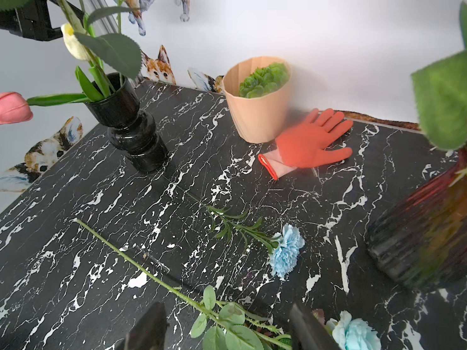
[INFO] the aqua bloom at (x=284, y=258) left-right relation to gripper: right
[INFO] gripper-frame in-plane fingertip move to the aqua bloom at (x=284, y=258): right: 76 mm and down: 122 mm
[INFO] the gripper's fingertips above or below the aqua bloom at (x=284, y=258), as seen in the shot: below
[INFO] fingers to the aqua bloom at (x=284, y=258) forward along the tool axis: 164 mm
